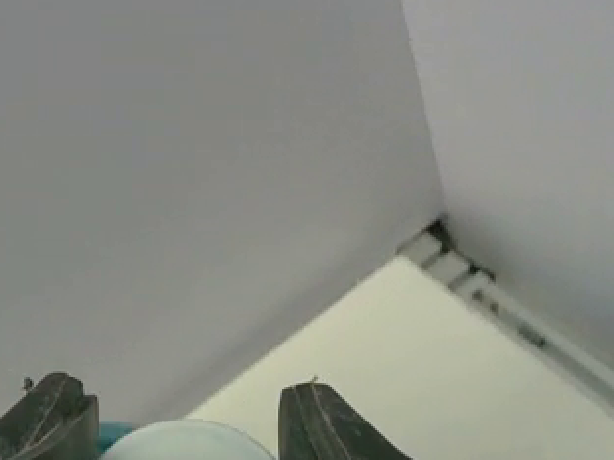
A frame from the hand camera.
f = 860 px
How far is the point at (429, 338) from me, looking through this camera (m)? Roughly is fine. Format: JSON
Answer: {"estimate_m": 0.58}
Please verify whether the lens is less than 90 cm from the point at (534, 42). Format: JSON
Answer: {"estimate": true}
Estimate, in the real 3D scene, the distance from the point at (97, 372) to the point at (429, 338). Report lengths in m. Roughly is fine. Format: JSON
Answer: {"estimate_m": 0.22}
